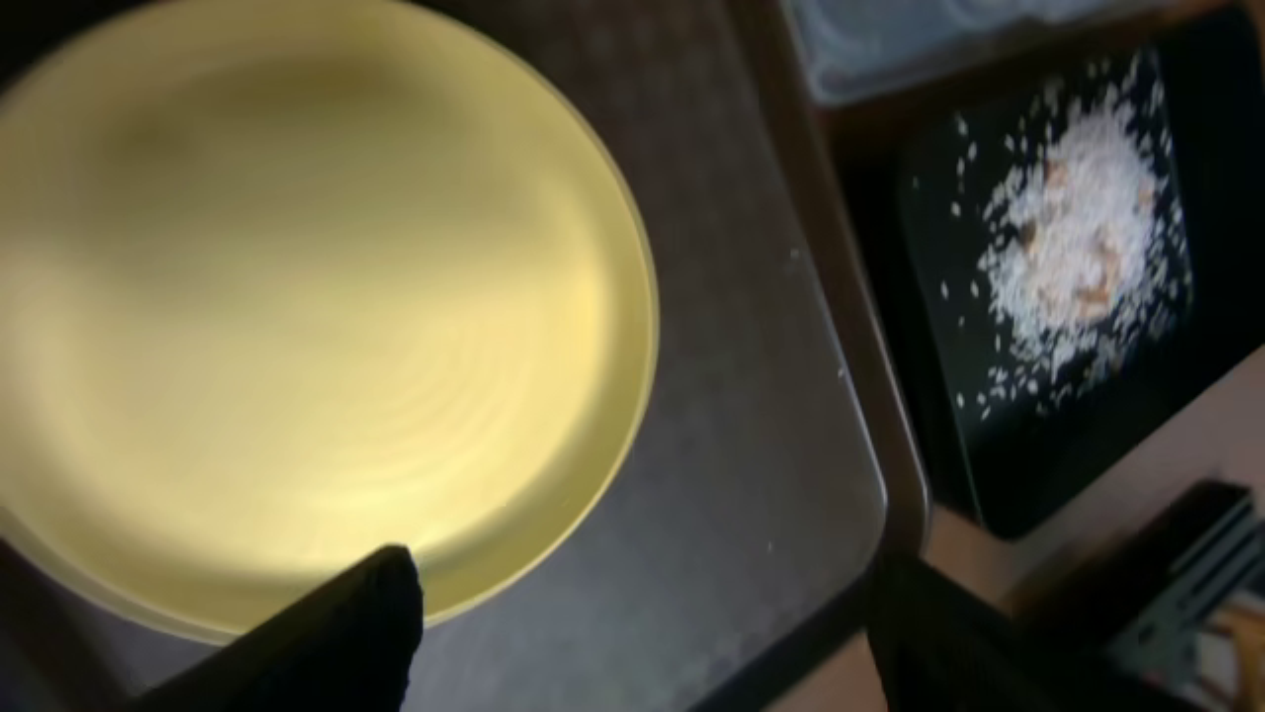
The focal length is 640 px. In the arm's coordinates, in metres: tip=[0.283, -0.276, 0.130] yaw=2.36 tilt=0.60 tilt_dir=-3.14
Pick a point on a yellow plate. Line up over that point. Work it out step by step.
Yellow plate: pixel (331, 313)
Where the gripper would land: (460, 438)
Gap right in the image ~ -0.040 m
Gap up in the image ~ 0.042 m
Image right, in the arm's axes = (cos(yaw), sin(yaw)) = (cos(2.36), sin(2.36)) = (-0.710, 0.704)
Image up, in the arm's axes = (-sin(yaw), cos(yaw)) = (-0.704, -0.710)
Move = gap right * image right + gap up * image up = -0.040 * (-0.710, 0.704) + 0.042 * (-0.704, -0.710) = (-0.001, -0.058) m
Goal = tip + move = (0.283, -0.276) + (-0.001, -0.058) = (0.282, -0.334) m
Length of the move = sqrt((-0.001)**2 + (-0.058)**2) = 0.058 m
Already lined up (within 0.02 m)? 0.058 >= 0.02, so no
